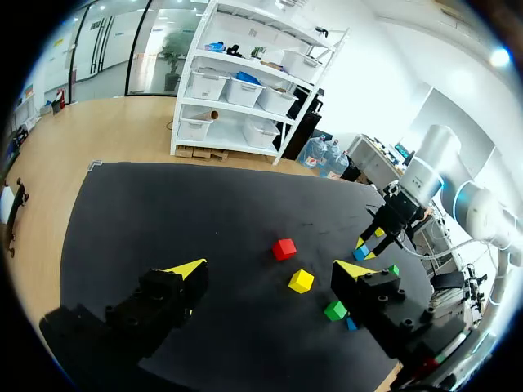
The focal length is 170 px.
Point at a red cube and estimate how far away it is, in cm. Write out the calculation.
Pixel: (283, 249)
Opposite edges: (273, 253), (294, 244)
Size in the image = √((294 − 273)² + (253 − 244)²) = 23 px
Actual size ≈ 4.1 cm
Depth = focal length × actual size ÷ size in the image = 170 × 4.1 ÷ 23 = 30.3 cm
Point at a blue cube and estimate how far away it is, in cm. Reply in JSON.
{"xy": [360, 253], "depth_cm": 38.4}
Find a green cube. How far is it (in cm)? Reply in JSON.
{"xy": [335, 310], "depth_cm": 24.5}
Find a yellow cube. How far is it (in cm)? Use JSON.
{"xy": [302, 279], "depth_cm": 26.9}
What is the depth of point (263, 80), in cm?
142.4
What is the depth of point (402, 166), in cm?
190.6
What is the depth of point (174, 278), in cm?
6.7
